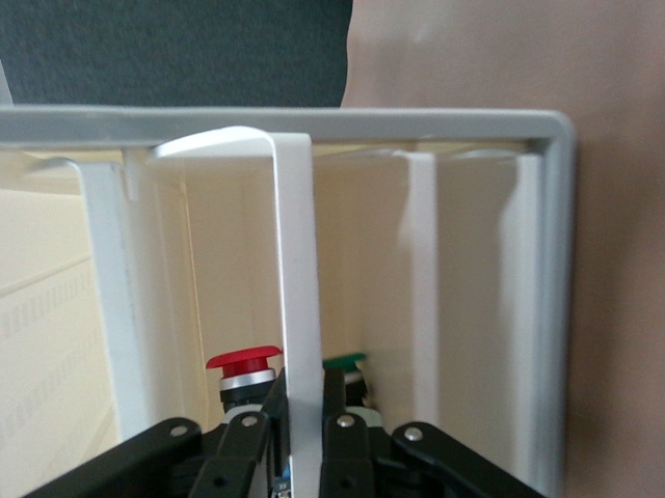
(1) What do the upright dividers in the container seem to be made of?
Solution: They seem to be made of white plastic.
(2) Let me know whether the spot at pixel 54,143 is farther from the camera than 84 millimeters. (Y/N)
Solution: Y
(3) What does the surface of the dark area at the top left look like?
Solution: It has a fine, speckled texture, a bit like carpet or fabric.
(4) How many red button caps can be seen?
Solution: There is one red button cap.
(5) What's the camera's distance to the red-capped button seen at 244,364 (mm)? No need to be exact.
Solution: 173 millimeters
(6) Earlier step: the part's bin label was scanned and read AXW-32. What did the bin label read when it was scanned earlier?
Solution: It read AXW-32.
